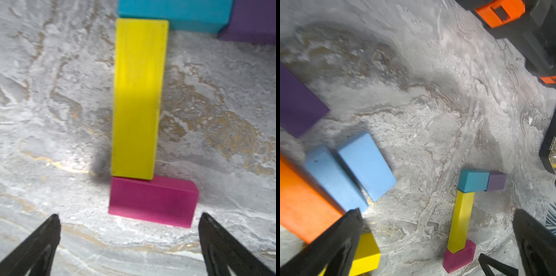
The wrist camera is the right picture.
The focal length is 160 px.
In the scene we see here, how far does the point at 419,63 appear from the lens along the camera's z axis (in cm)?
18.2

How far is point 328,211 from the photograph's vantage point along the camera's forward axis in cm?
14.7

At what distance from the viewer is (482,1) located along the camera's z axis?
166mm

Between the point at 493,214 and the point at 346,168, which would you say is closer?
the point at 346,168

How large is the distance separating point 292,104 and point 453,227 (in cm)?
24.6

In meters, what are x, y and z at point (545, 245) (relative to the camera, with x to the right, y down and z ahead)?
(0.055, 0.043, 0.066)

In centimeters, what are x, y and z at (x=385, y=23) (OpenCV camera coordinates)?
(-3.1, -10.5, 15.6)

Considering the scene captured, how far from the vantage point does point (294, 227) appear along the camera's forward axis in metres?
0.138

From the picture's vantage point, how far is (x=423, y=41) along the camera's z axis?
0.180 metres

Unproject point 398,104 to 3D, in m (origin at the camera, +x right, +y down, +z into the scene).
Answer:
(-0.019, -0.035, 0.178)

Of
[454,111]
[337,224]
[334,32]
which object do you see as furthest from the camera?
[454,111]

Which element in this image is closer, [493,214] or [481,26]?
[481,26]

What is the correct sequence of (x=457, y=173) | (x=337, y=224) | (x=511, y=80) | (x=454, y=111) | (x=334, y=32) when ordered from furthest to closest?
1. (x=511, y=80)
2. (x=457, y=173)
3. (x=454, y=111)
4. (x=334, y=32)
5. (x=337, y=224)

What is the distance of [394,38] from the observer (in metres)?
0.163

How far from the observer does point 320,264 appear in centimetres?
7.3

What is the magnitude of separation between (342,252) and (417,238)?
0.157 meters

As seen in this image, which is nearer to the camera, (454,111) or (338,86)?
(338,86)

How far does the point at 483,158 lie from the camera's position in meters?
0.278

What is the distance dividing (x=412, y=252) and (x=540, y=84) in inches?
16.88

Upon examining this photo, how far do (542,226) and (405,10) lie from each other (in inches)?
7.94

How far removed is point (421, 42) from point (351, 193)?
160mm

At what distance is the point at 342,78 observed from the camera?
0.147 meters

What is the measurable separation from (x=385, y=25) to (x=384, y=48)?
2.0 cm
